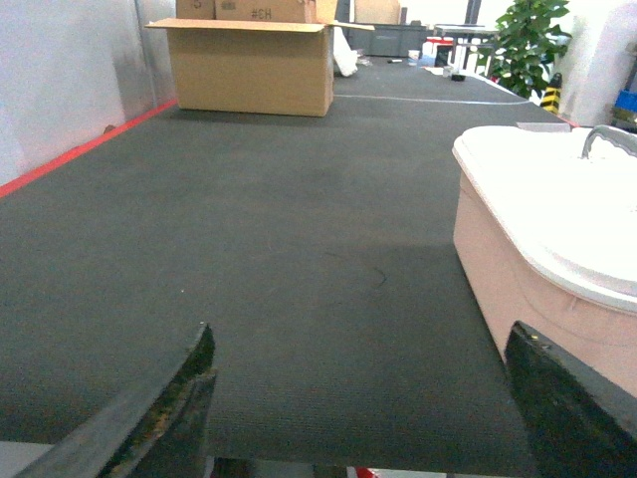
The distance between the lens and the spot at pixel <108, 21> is 1017 mm.
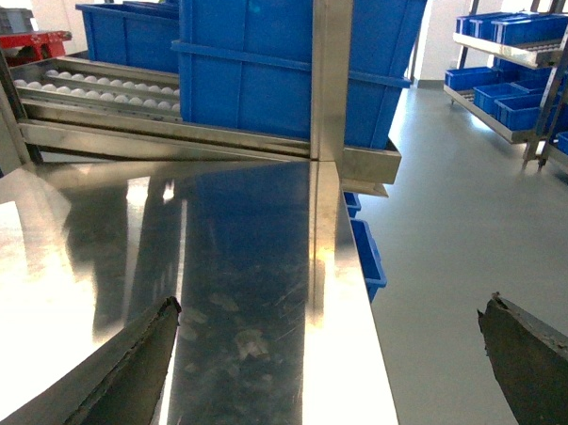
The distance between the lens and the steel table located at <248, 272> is 453 mm.
